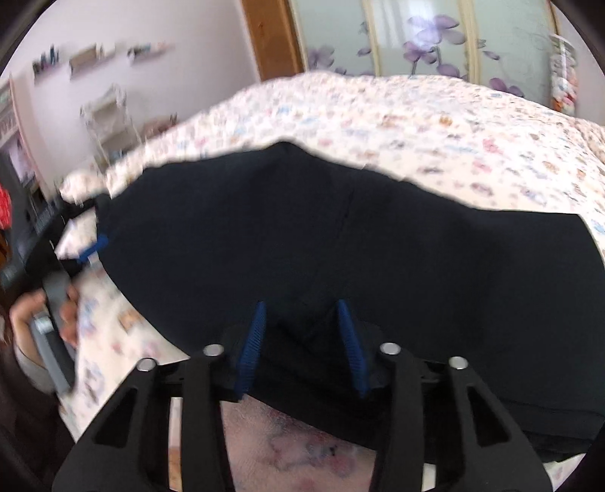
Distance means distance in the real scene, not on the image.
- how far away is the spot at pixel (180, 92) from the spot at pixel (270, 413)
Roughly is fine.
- roughly 285 centimeters
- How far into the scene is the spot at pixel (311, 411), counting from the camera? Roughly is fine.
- roughly 10 centimeters
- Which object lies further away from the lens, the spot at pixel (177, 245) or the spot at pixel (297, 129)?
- the spot at pixel (297, 129)
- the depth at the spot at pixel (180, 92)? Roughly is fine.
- roughly 189 centimeters
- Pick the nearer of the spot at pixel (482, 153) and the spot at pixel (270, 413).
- the spot at pixel (270, 413)
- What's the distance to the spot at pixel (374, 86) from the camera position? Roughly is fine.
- roughly 75 centimeters
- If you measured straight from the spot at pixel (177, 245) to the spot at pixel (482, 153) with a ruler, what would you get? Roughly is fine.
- roughly 43 centimeters
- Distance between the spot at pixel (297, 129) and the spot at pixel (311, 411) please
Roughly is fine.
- roughly 48 centimeters
